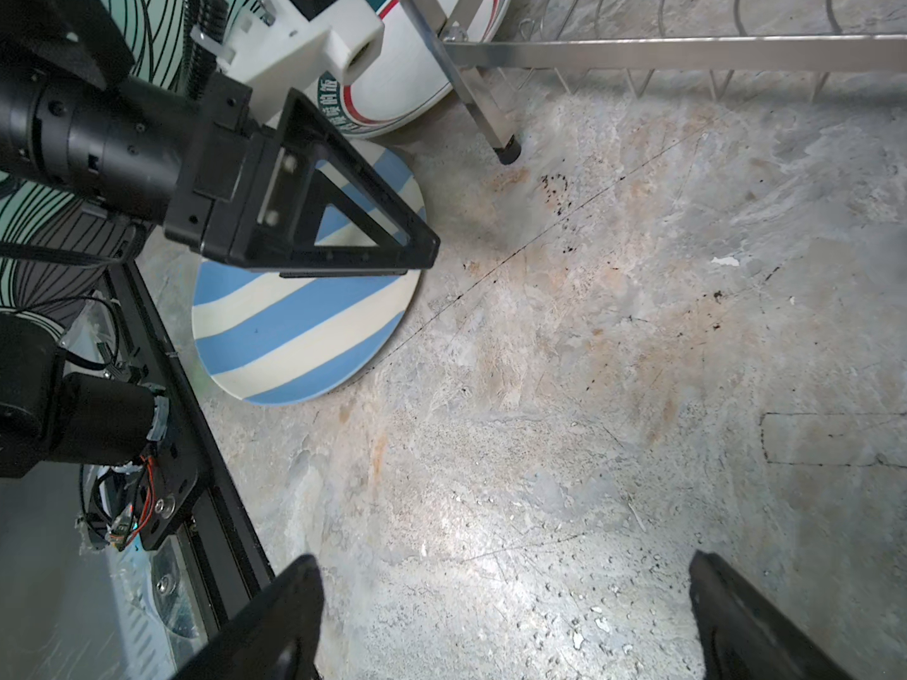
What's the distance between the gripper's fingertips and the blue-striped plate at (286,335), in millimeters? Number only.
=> 294
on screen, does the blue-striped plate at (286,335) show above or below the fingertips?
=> above
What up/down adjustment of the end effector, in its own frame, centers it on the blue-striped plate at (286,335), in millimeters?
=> down by 62
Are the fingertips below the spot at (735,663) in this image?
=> no
